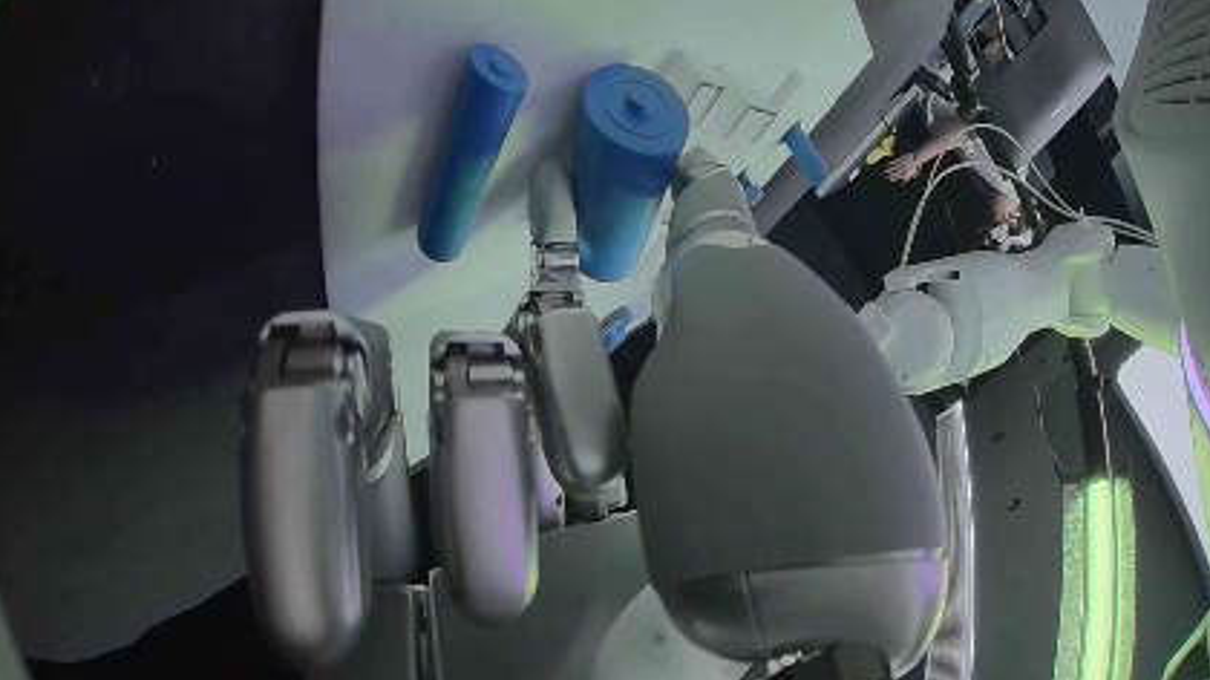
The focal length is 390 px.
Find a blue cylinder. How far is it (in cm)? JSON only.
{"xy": [491, 93], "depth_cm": 7.2}
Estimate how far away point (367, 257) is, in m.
0.100
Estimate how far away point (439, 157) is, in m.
0.083
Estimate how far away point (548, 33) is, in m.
0.087
